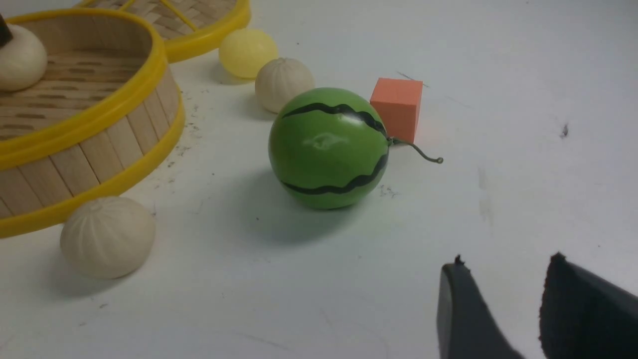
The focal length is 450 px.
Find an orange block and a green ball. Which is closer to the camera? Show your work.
Orange block: at (395, 100), depth ≈ 31.8 cm
Green ball: at (329, 141), depth ≈ 24.7 cm
Compare the depths: 24.7 < 31.8
Closer to the camera: green ball
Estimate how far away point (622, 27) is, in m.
0.445
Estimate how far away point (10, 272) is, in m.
0.279
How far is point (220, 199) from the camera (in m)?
0.311
